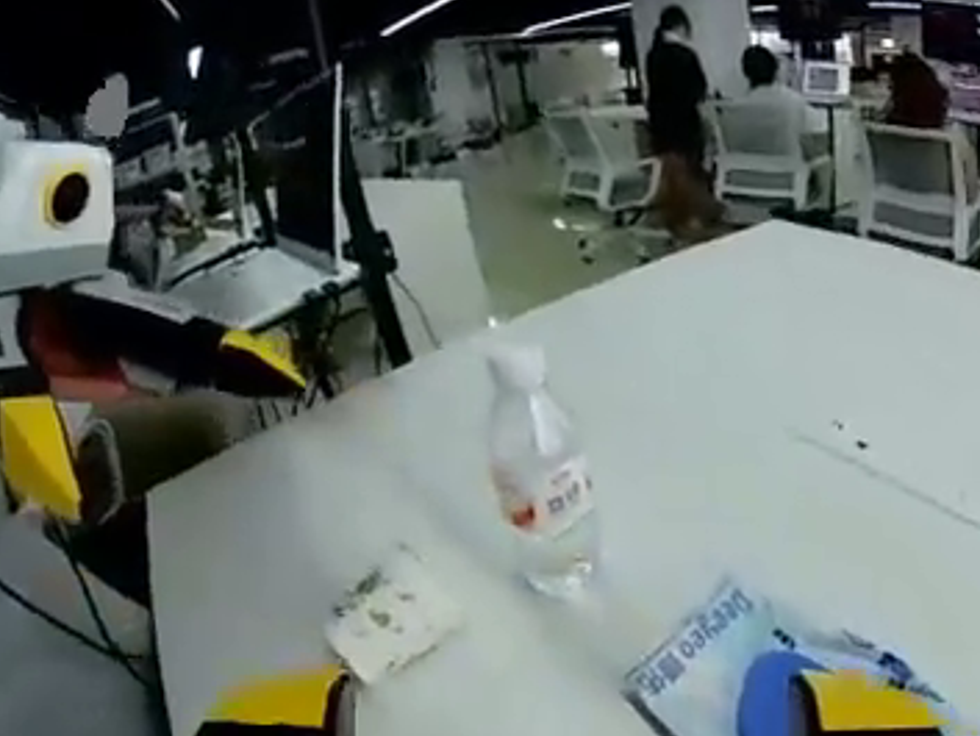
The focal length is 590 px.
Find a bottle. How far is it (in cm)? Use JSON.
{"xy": [539, 492], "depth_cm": 34.0}
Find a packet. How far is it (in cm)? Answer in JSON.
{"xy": [390, 612], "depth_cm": 33.1}
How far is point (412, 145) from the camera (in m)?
4.873
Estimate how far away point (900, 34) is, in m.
2.704
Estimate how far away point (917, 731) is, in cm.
7.1
